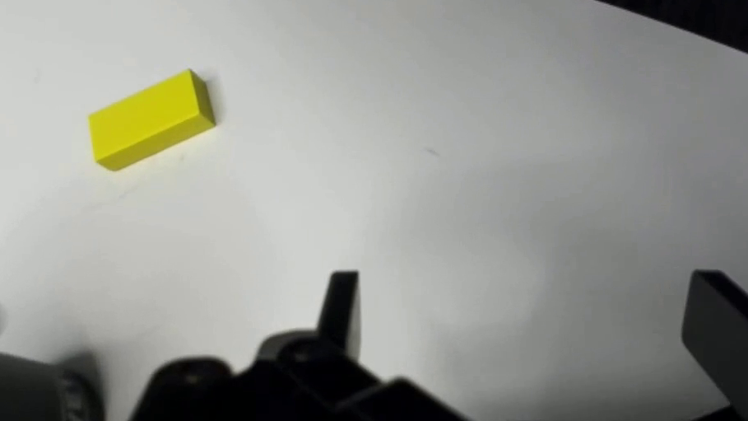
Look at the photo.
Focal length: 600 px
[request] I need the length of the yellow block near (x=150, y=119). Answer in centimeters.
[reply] 6.3 centimeters
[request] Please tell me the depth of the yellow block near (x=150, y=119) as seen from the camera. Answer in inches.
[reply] 11.5 inches
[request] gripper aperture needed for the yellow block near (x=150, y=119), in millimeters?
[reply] 31 millimeters
